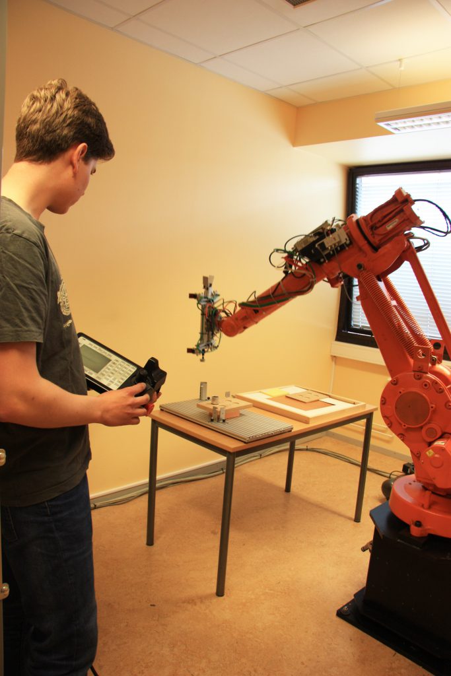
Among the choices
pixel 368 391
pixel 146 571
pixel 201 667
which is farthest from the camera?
pixel 368 391

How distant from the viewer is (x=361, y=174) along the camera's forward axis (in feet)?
14.7

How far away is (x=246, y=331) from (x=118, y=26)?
211cm

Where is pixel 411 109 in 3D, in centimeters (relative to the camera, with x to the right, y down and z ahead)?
(100, -124, 275)

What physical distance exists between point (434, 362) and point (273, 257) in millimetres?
2039

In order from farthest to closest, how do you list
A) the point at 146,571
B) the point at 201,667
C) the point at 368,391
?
the point at 368,391 → the point at 146,571 → the point at 201,667

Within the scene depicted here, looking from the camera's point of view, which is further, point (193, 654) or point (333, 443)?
point (333, 443)

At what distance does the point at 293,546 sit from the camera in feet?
9.14

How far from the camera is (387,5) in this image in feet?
7.68

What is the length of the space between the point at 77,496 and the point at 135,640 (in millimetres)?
1107

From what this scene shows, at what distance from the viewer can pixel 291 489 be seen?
11.5ft

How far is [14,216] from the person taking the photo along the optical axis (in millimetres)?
1045

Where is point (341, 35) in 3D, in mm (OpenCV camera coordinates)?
(601, -1575, 2652)

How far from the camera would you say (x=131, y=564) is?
8.23ft

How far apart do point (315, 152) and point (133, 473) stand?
9.27ft

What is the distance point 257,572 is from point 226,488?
1.99 feet

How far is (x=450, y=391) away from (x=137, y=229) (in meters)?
1.93

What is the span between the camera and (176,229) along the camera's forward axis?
10.6 ft

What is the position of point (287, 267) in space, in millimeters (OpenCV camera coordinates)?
(260, -298, 2139)

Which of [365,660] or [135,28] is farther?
[135,28]

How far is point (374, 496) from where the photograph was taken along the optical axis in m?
3.50

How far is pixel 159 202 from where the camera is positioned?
10.2 ft

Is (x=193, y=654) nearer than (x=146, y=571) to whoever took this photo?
Yes
